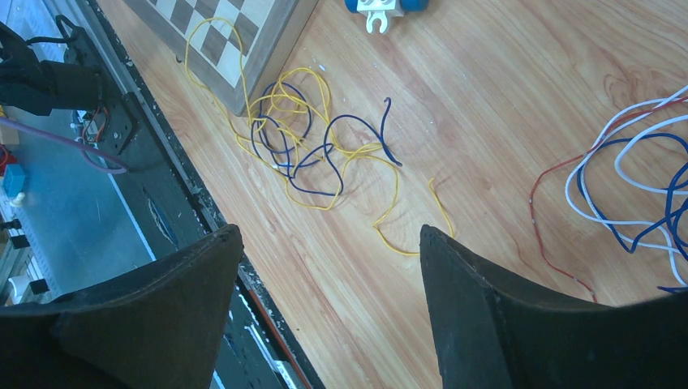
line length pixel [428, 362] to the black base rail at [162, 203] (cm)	38.4
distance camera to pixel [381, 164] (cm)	30.2
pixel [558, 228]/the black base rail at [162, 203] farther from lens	black base rail at [162, 203]
